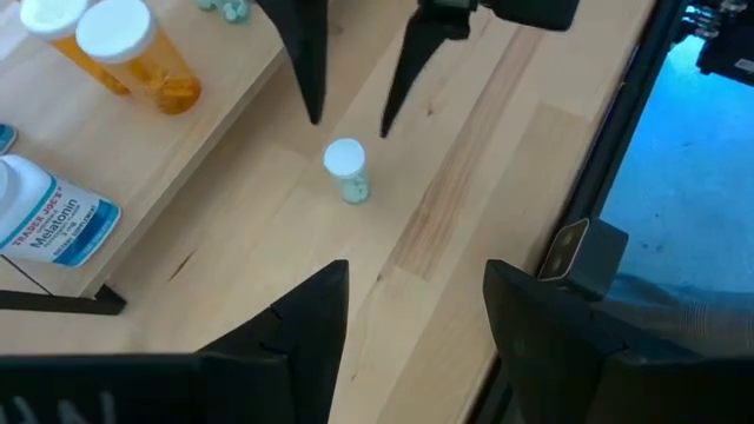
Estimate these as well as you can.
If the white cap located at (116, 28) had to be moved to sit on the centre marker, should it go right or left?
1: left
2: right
2
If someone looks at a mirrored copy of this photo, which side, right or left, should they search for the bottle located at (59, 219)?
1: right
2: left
1
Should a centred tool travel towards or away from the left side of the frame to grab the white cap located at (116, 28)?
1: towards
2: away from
1
